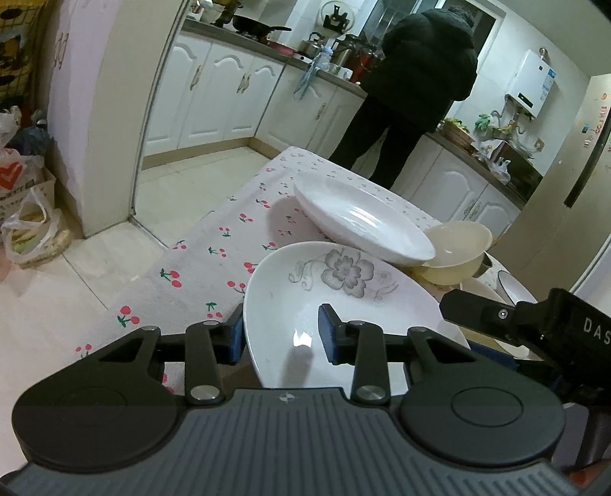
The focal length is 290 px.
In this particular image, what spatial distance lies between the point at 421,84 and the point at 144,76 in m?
1.331

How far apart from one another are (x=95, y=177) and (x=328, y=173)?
2.682ft

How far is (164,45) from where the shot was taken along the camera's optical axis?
0.721 metres

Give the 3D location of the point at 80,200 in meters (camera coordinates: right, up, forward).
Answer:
(-0.764, 0.184, 0.841)

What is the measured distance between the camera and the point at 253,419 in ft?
0.179

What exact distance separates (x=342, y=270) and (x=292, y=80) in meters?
2.120

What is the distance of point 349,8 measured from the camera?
1960 mm

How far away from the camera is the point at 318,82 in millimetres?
1831

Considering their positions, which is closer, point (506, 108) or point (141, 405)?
point (141, 405)

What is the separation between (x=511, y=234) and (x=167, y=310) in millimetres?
1582

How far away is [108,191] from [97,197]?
5.1cm

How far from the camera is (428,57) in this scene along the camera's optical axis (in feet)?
3.687

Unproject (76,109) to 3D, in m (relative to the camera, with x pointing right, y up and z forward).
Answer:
(-0.745, 0.498, 0.712)

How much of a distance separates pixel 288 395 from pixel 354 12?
122.55 inches

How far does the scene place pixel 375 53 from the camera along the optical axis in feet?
6.599

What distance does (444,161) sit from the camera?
5.366 feet

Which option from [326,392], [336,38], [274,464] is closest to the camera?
[274,464]

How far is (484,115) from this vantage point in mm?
1851

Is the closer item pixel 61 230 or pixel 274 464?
pixel 274 464

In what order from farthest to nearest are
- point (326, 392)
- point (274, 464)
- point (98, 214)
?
point (98, 214) → point (326, 392) → point (274, 464)

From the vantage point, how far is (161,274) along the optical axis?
0.214m

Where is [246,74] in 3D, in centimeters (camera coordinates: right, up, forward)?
(-27.3, 113.9, 159.5)

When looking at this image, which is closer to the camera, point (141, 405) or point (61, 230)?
point (141, 405)
